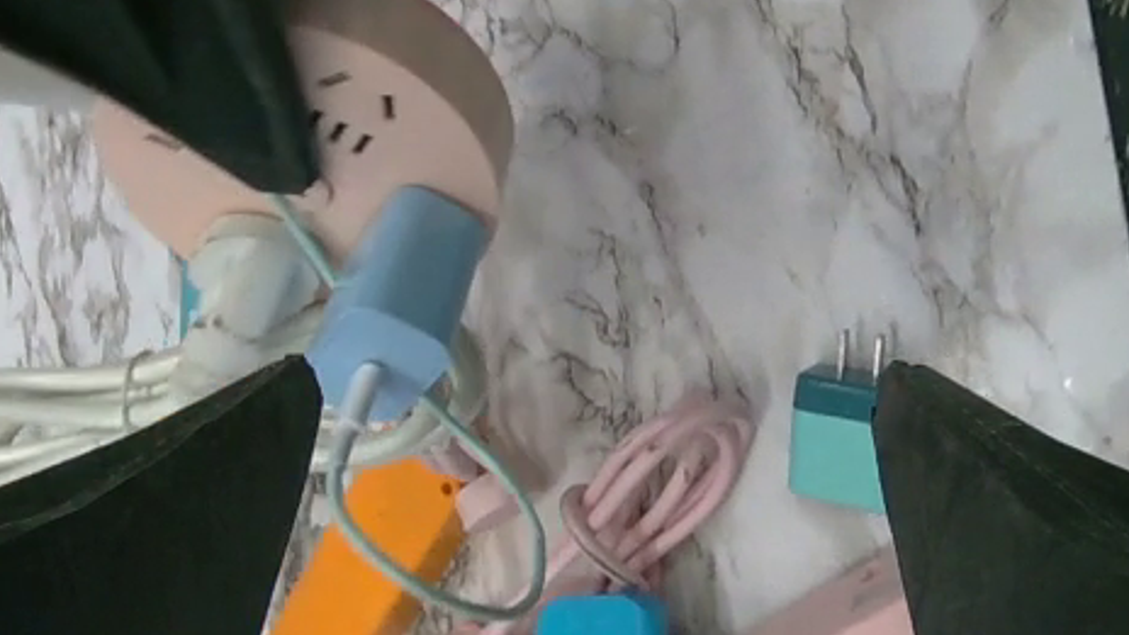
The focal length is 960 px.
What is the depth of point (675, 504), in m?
0.367
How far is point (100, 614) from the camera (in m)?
0.089
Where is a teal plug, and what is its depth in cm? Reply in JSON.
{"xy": [833, 468], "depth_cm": 33.4}
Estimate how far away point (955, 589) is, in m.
0.113
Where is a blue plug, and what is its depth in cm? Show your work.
Pixel: (395, 310)
Opposite edges: (341, 279), (457, 329)
Size in pixels = sqrt((457 - 341)^2 + (329 - 279)^2) = 126 px
Physical size: about 3.0 cm
Depth = focal length * physical size / size in pixels = 960 * 3.0 / 126 = 22.9 cm
